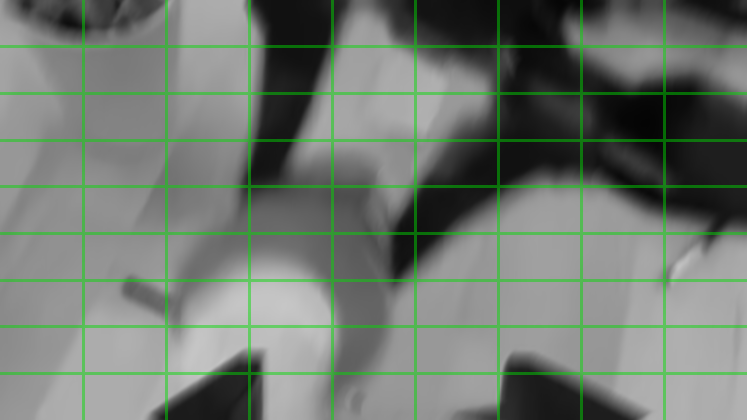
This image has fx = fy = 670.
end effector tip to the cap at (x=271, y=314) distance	2.5 cm
